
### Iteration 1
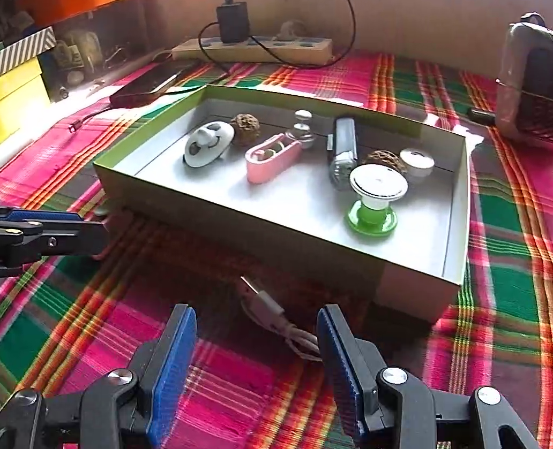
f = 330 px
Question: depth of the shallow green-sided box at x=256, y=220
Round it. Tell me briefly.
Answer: About 16 centimeters from the camera.

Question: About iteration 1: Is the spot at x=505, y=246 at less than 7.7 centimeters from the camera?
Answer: no


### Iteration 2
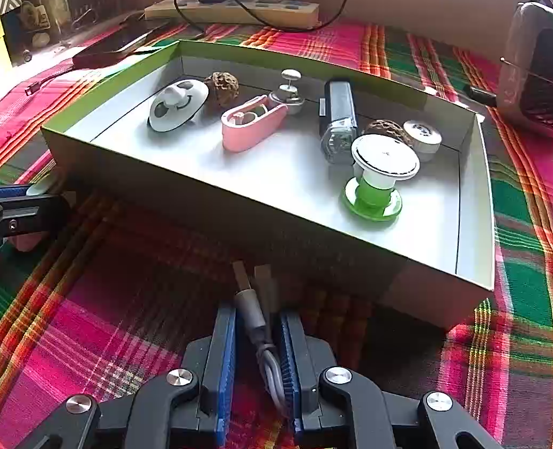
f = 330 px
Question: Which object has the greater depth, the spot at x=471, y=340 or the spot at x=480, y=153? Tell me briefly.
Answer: The spot at x=480, y=153 is the farther one.

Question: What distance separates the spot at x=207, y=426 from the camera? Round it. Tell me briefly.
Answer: That's 6 centimeters.


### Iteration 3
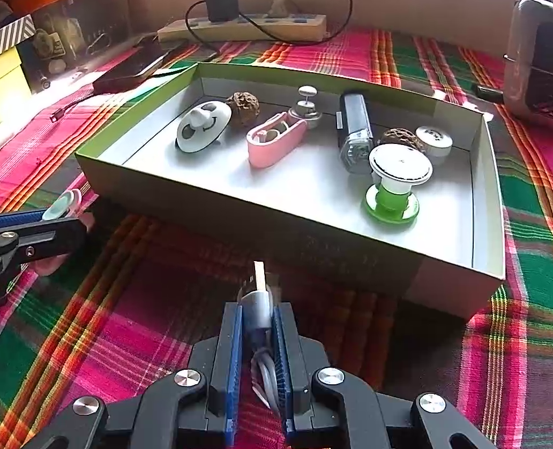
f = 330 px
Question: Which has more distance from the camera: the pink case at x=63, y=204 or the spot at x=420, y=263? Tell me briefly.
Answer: The pink case at x=63, y=204.

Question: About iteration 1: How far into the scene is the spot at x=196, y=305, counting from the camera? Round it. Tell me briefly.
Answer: About 17 centimeters.

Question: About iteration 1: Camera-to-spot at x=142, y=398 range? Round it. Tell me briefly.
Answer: About 7 centimeters.

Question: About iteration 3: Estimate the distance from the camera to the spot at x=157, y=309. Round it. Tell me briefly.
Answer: The depth is 15 centimeters.

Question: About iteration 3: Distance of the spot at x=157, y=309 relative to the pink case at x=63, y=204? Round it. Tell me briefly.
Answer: They're about 8 centimeters apart.

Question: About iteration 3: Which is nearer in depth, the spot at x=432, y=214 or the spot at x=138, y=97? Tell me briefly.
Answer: the spot at x=432, y=214

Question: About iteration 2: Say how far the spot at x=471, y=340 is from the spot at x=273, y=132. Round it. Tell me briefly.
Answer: About 16 centimeters apart.

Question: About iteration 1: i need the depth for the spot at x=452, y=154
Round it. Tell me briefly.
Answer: I'd estimate 23 centimeters.

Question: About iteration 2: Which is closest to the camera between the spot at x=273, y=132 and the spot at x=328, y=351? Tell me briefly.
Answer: Going with the spot at x=328, y=351.

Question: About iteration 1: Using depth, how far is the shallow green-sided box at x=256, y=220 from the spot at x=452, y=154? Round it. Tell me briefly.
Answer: 17 centimeters or so.

